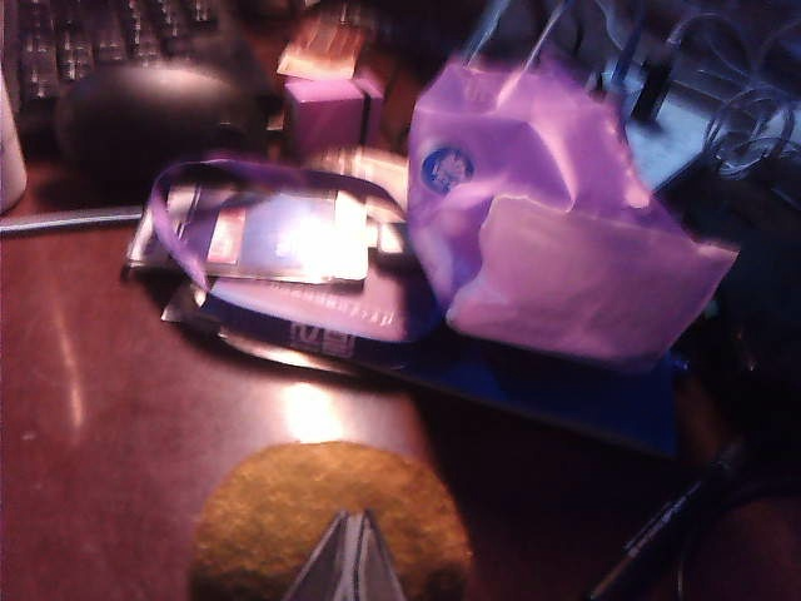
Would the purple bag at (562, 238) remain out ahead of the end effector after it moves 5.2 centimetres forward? Yes.
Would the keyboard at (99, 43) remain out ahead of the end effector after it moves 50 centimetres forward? No.
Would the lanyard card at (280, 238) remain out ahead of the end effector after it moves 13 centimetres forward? Yes.
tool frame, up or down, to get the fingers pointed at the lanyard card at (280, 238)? Down.
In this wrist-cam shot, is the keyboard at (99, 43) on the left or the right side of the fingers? Left.
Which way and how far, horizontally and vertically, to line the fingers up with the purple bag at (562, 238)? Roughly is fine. Right 6 centimetres / up 0 centimetres.
